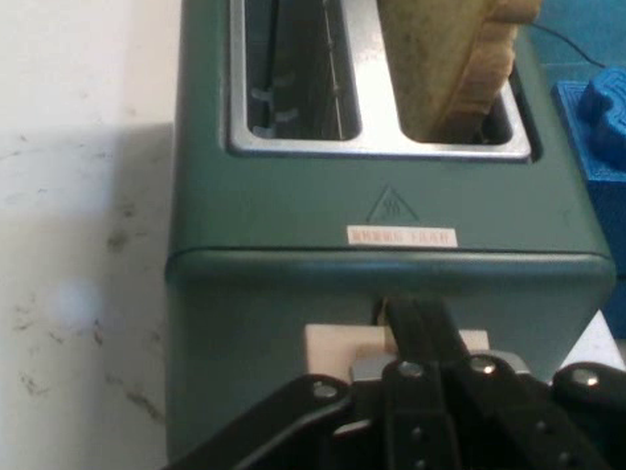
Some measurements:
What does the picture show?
A black gripper is at the front of a green toaster with a slice of bread in one of its two slots.

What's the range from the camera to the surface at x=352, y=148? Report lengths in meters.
0.240

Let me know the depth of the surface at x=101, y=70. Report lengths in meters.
0.479

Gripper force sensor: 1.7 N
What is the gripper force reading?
The gripper force reading is 1.7 N.

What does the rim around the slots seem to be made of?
It seems to be made of shiny metal.

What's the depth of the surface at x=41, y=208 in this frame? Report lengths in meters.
0.409

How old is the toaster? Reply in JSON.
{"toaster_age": null, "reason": "can't tell from the photo"}

